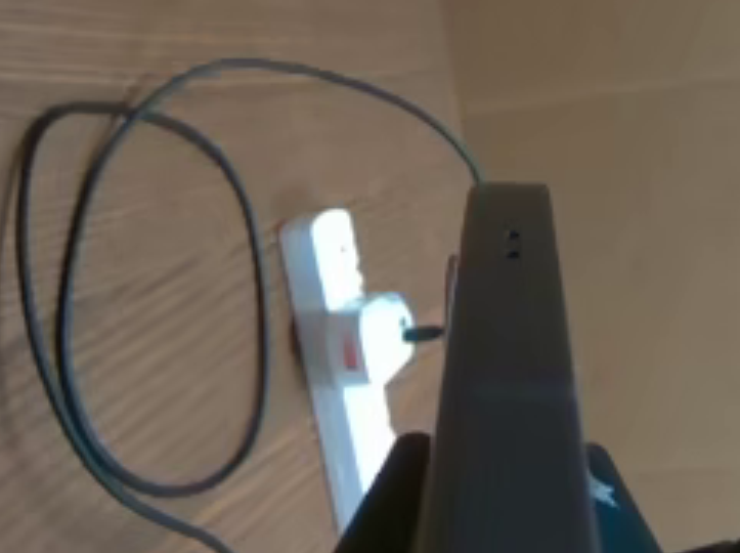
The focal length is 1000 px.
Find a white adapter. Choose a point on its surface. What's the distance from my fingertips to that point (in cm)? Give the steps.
Where the fingertips would meet: pixel (507, 487), depth ≈ 9.5 cm
White adapter: pixel (354, 327), depth ≈ 59.8 cm
Forward = object depth - fingertip depth = 59.8 - 9.5 = 50.3 cm
Right of the fingertips ≈ -9.7 cm
Down from the fingertips ≈ 8.2 cm
Straight-line distance = √(forward² + right² + down²) = √(50.3² + (-9.7)² + 8.2²) = 51.9 cm
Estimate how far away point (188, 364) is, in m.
0.507
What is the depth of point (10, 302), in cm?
39.7
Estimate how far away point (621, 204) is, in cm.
97.1
